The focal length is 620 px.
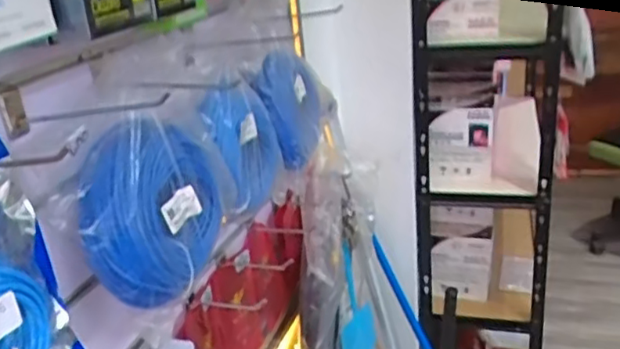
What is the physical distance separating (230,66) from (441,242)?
95.2 centimetres

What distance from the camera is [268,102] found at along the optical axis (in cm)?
79.4

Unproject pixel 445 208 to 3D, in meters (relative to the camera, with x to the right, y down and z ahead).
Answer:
(0.318, 0.080, 1.457)

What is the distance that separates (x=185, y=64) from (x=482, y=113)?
741 millimetres

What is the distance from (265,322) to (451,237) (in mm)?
721

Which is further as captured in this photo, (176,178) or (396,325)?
(396,325)

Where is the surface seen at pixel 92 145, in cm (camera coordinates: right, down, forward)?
(-18.5, -2.4, 52.9)

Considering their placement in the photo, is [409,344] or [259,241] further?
[409,344]

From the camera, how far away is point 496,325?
159.9 cm

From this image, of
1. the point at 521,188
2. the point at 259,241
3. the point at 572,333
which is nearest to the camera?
the point at 259,241

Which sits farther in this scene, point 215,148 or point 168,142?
point 215,148

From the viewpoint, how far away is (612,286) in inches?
91.39

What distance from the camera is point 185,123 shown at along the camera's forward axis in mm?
611

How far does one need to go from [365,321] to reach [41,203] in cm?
94.7

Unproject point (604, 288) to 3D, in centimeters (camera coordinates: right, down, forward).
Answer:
(109.6, 42.4, 231.3)

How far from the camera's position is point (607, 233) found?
2.60m

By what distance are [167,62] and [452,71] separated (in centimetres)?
85.4

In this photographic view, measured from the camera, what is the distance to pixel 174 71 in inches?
24.31

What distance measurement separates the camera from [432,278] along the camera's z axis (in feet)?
5.06

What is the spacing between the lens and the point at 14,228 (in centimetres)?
47.5

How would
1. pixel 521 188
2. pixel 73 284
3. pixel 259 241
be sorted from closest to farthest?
pixel 73 284 → pixel 259 241 → pixel 521 188

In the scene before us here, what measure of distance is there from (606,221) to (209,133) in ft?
8.02

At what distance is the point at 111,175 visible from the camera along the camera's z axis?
0.54 meters
